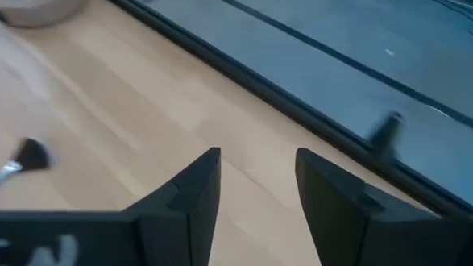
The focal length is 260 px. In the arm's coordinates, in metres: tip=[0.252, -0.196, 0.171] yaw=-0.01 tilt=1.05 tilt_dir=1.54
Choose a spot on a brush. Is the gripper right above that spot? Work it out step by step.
Brush: pixel (29, 160)
Where the gripper would land: (234, 260)
Offset right in the picture ≈ -0.226 m
Offset up in the picture ≈ 0.093 m
Picture right, in the arm's axes = (cos(yaw), sin(yaw)) = (cos(-0.01), sin(-0.01)) = (1.000, -0.010)
Picture up, in the arm's axes = (-sin(yaw), cos(yaw)) = (0.010, 1.000)
Move = offset right × picture right + offset up × picture up = -0.226 × (1.000, -0.010) + 0.093 × (0.010, 1.000) = (-0.225, 0.095) m
New position = tip + move = (0.252, -0.196) + (-0.225, 0.095) = (0.027, -0.101) m
Distance to move = √((-0.225)² + 0.095²) = 0.244 m
Lined up (within 0.02 m)? 0.244 ≥ 0.02, so no
